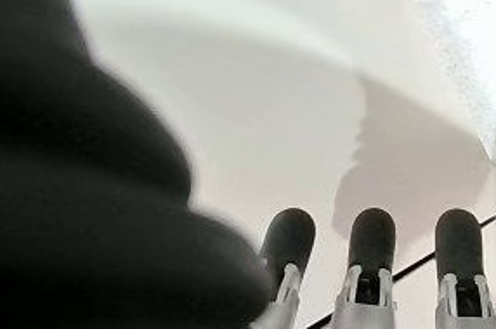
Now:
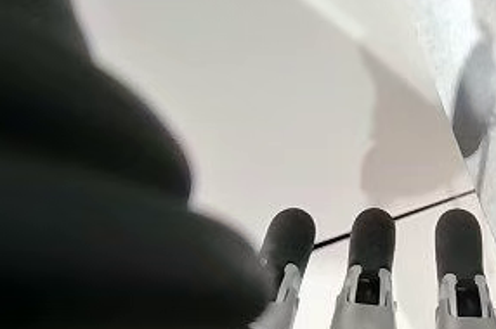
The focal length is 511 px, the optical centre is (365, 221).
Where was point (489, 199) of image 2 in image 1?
out of view
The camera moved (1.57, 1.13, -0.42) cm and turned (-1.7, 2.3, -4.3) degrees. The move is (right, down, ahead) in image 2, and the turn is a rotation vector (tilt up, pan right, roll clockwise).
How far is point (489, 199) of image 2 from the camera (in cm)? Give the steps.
Match in image 1: out of view, so can't triangulate
Estimated depth ~ 57.6 cm
